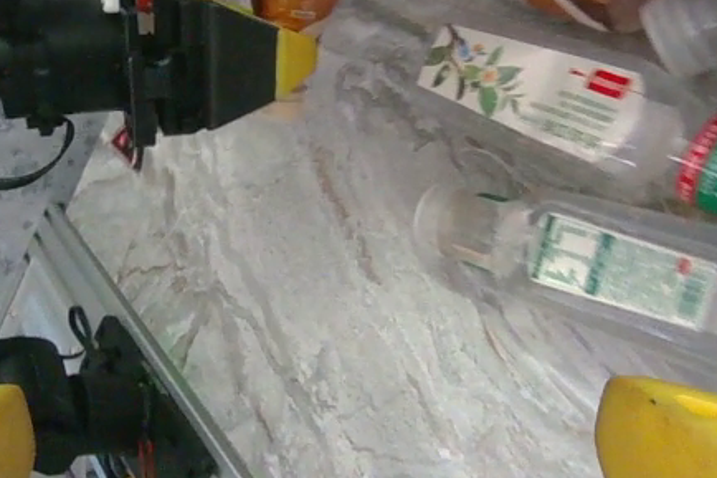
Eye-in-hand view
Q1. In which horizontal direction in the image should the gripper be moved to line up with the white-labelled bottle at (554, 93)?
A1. right

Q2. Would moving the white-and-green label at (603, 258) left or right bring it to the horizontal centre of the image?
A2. left

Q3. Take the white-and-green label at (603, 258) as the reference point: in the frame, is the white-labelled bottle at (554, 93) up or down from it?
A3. up

